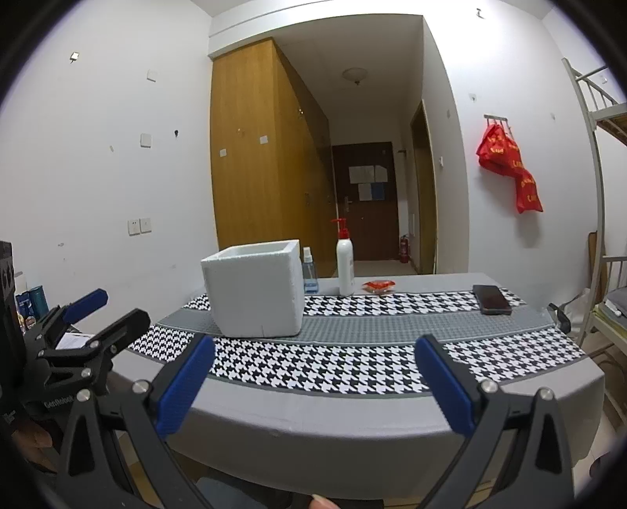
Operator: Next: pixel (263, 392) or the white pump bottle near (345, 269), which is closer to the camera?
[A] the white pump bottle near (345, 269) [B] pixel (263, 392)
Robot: [B] pixel (263, 392)
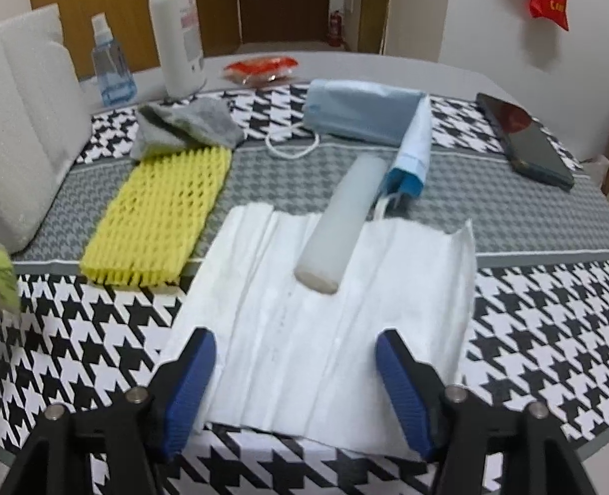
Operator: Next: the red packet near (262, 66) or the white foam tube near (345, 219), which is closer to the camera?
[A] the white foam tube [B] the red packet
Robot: [A] the white foam tube
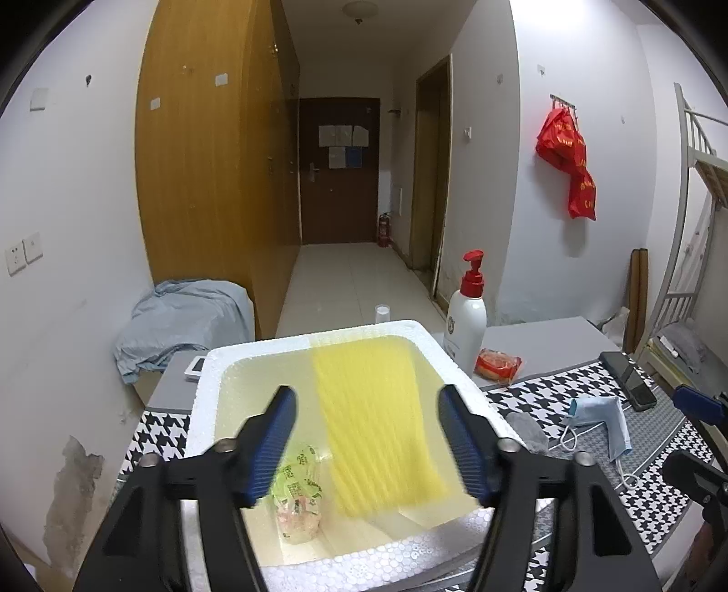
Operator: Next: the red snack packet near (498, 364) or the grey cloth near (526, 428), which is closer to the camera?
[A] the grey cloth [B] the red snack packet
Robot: [A] the grey cloth
